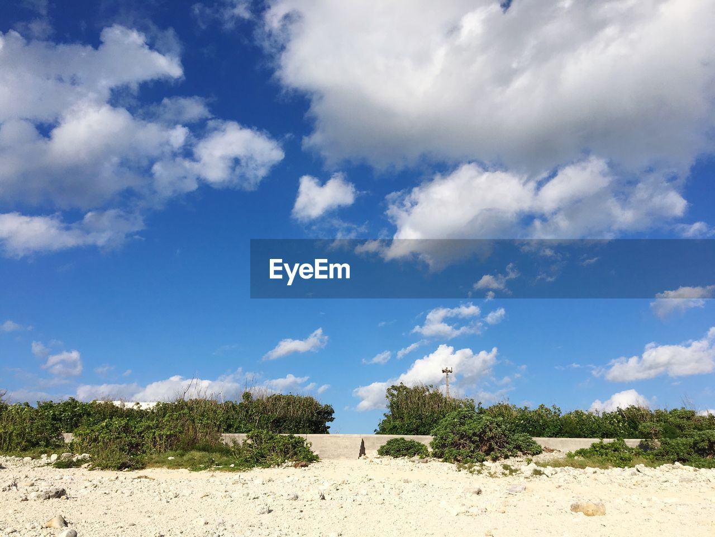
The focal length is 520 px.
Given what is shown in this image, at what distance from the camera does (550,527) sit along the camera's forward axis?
6.21 meters

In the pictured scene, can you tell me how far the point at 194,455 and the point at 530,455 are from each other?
25.1 feet

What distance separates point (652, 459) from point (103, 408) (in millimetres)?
14653

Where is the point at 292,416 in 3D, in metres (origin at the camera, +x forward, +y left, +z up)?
(15.95, 1.97, -4.50)

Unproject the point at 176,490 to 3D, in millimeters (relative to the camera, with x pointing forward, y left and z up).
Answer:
(7816, 2697, -3314)

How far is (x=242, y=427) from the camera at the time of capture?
1382cm

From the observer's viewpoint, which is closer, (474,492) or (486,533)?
(486,533)

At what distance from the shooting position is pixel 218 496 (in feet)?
24.5

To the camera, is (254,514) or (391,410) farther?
(391,410)

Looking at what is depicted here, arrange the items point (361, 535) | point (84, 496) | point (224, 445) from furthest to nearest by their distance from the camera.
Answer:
point (224, 445) → point (84, 496) → point (361, 535)

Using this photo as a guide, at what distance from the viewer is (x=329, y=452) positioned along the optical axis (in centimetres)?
1338

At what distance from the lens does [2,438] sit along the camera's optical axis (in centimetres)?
1306

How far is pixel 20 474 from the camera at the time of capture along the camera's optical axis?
956cm

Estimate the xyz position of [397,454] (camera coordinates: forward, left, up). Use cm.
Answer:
(1268, -98, -450)

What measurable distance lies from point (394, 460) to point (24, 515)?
26.3ft

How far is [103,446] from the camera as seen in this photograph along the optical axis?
11539 millimetres

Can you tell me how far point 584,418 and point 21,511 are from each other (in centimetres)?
1392

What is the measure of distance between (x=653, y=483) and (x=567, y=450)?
4.79 meters

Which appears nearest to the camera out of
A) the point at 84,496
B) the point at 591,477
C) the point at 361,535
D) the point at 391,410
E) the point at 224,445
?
the point at 361,535

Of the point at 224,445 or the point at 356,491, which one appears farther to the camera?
the point at 224,445

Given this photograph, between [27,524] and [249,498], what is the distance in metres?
2.76

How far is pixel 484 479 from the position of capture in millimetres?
9828

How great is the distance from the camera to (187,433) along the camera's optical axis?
12.4 m
